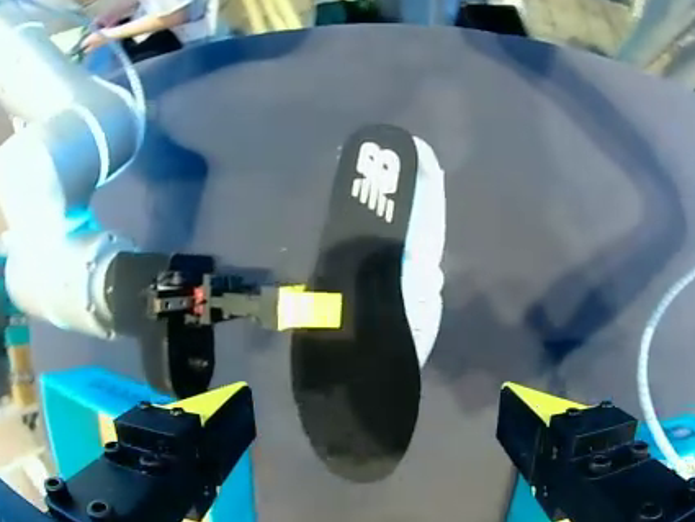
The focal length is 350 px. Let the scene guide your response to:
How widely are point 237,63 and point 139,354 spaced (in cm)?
53.6

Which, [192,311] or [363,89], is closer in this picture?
[192,311]

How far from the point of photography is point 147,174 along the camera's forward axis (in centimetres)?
53.5

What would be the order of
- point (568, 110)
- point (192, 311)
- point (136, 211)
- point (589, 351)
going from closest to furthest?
point (192, 311), point (589, 351), point (568, 110), point (136, 211)

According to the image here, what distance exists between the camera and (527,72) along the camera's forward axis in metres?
0.442

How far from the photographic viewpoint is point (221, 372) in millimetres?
478

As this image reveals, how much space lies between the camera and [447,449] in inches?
16.33

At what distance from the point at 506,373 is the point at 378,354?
28.9cm

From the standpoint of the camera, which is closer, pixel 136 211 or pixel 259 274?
pixel 259 274

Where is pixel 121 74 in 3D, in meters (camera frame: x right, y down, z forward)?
(-0.533, -0.423, 0.588)

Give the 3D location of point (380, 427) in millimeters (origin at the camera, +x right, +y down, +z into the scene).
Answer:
(20, 113, 215)

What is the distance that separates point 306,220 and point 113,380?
45.0 cm

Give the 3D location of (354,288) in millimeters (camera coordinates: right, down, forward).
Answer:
(4, 18, 222)

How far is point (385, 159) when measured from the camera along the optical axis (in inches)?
9.26

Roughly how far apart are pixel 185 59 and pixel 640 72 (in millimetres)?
890

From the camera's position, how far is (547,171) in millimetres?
426

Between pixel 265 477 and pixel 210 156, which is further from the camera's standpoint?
pixel 210 156

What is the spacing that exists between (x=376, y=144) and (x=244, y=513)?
1.763 ft

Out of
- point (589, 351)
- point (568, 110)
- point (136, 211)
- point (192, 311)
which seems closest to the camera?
point (192, 311)

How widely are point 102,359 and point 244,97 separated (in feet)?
1.795

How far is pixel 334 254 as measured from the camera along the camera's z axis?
0.745 ft

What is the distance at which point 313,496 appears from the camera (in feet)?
1.441

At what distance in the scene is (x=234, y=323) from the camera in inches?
18.91
